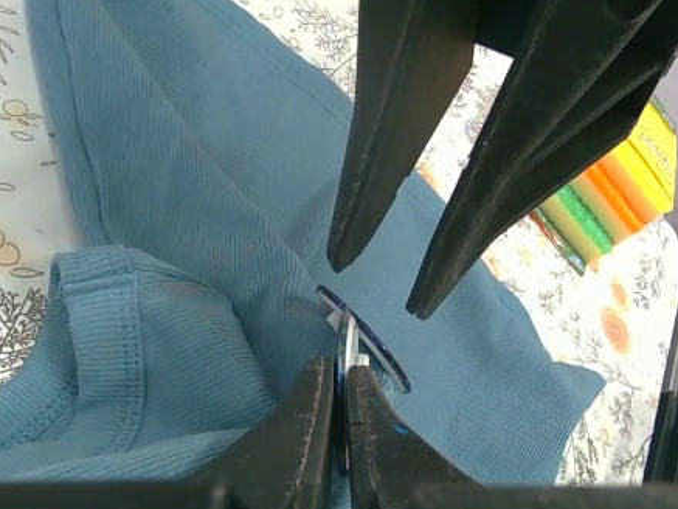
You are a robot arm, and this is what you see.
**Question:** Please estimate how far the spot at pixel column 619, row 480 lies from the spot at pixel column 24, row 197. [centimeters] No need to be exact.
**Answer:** 36 centimetres

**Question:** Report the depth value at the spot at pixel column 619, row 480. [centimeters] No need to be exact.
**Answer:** 36 centimetres

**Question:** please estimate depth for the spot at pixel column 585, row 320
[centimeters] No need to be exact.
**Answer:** 42 centimetres

